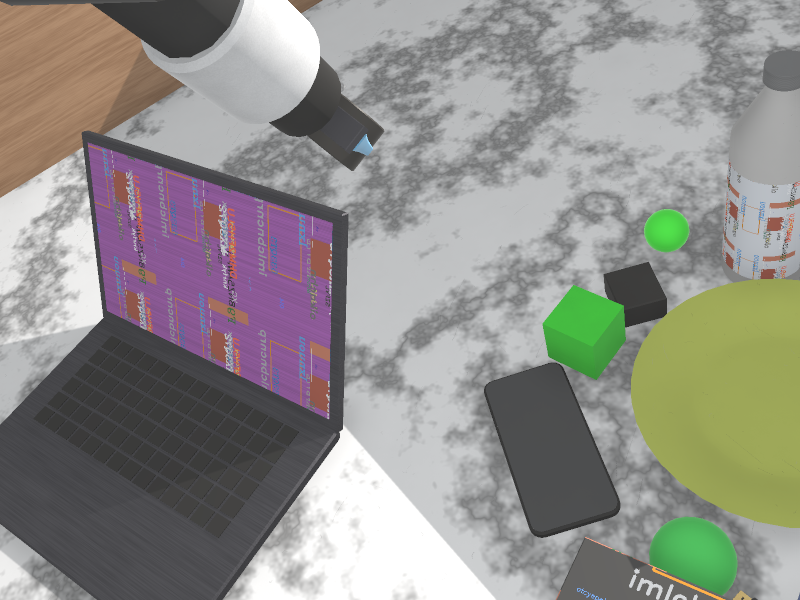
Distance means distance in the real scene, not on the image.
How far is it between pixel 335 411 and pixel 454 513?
0.441 ft

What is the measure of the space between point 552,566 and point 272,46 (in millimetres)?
428

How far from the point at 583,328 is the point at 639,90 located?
0.376 metres

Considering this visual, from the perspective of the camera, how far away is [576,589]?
1.720 feet

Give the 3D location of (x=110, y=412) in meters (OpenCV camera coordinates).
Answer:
(-0.279, 0.108, 0.800)

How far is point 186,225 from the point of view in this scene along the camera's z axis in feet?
2.466

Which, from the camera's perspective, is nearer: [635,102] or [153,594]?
[153,594]

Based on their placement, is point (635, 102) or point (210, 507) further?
point (635, 102)

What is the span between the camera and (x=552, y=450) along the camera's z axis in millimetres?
665

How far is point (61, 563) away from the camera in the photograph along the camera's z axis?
0.705m

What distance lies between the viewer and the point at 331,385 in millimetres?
706

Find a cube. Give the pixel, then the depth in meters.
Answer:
(585,331), 0.682 meters

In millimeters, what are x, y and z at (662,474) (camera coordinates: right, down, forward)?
(202, 134, 639)

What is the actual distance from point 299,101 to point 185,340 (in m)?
0.454

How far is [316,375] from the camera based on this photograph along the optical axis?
71.3cm

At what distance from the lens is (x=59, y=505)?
0.744 meters

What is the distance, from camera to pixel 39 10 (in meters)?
1.012

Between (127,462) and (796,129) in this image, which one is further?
(127,462)
